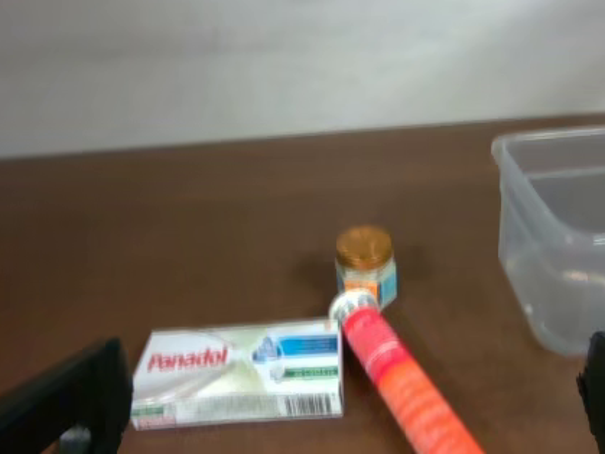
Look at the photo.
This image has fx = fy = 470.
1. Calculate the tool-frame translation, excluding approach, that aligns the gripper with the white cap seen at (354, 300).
left: 0.1 inches, down: 4.9 inches
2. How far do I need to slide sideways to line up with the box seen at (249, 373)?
left: 2.4 inches
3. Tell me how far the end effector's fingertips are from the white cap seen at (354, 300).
8.4 inches
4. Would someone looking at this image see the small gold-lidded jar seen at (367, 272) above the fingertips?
yes
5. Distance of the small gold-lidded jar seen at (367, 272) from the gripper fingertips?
8.9 inches
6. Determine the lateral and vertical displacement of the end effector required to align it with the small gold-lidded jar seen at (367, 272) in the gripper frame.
right: 0.2 inches, down: 4.5 inches
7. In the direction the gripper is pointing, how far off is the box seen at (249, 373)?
4.8 inches
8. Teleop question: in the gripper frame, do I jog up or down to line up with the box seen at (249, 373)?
down
